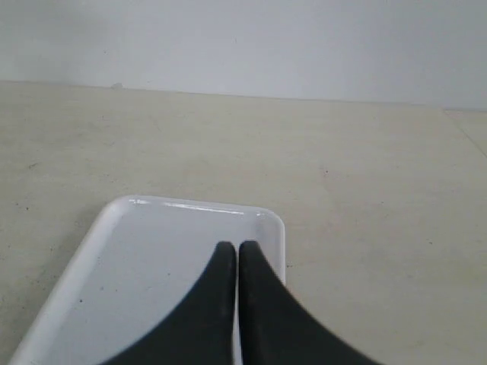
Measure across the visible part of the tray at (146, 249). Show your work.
Actual size ≈ 23.0 cm
Edges: (39, 311), (268, 210)
Size in pixels = √((268 − 39)² + (311 − 210)²) = 250 px
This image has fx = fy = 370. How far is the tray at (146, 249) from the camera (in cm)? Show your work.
Depth = focal length × actual size ÷ size in pixels = 370 × 23.0 ÷ 250 = 34.0 cm
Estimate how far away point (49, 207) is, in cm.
41.4
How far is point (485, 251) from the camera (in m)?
0.390
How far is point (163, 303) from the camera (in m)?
0.321
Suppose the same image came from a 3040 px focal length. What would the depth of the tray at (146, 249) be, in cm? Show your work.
Depth = focal length × actual size ÷ size in pixels = 3040 × 23.0 ÷ 250 = 279.7 cm
